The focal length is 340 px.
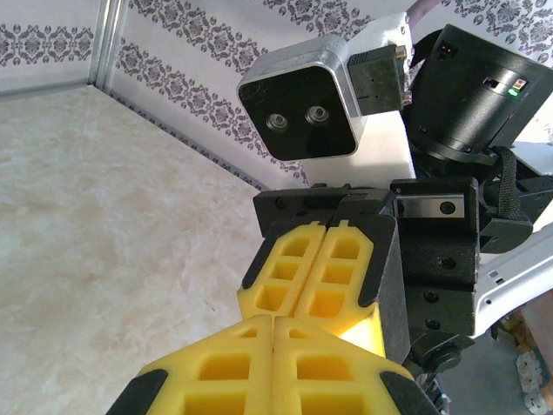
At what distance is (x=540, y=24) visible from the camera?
533mm

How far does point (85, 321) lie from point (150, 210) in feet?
0.68

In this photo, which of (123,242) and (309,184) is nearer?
(309,184)

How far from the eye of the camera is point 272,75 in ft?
0.41

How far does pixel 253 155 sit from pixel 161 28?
1.065 ft

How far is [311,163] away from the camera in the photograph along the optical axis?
0.556 feet

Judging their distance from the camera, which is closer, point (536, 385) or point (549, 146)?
point (549, 146)

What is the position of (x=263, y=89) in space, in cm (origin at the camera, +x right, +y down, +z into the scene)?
(-0.5, -4.4, 12.9)

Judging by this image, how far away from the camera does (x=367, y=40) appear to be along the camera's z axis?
0.13 metres

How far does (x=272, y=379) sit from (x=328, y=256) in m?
0.07

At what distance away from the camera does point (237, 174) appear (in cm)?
78.5

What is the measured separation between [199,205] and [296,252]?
480 millimetres

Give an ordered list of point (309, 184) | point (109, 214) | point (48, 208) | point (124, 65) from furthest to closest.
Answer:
1. point (124, 65)
2. point (109, 214)
3. point (48, 208)
4. point (309, 184)

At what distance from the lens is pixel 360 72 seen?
0.401 feet

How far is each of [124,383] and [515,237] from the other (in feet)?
1.19

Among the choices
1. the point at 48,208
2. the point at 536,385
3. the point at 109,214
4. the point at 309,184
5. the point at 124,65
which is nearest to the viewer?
the point at 309,184

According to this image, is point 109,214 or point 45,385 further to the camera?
point 109,214

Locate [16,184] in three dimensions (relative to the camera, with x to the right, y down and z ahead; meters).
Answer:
(-0.349, -0.030, 0.450)

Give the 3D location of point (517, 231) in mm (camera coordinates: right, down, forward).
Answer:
(161, 16, 230)

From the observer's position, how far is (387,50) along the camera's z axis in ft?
0.39

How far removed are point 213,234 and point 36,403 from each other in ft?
1.03

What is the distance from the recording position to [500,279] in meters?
0.39

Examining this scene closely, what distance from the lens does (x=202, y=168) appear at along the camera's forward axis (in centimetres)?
69.0
